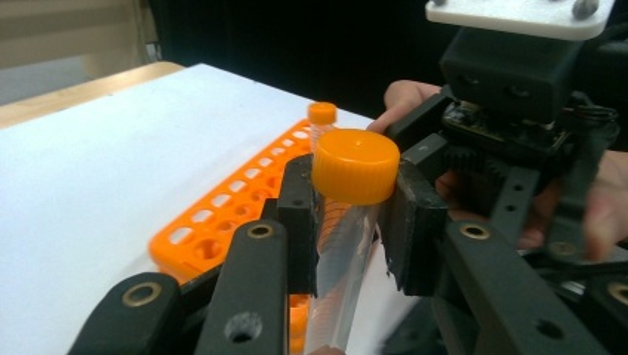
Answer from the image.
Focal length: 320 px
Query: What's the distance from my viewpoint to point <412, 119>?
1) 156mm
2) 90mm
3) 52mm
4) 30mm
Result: 1
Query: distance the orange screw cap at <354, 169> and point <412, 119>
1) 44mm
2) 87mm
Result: 2
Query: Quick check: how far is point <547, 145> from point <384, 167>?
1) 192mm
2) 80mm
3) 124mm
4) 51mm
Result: 2
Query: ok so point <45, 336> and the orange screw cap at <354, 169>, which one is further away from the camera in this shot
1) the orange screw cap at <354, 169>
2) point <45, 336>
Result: 2
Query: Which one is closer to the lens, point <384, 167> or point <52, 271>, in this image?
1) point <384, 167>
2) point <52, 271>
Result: 1
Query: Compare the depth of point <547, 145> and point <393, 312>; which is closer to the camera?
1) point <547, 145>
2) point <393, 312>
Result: 1
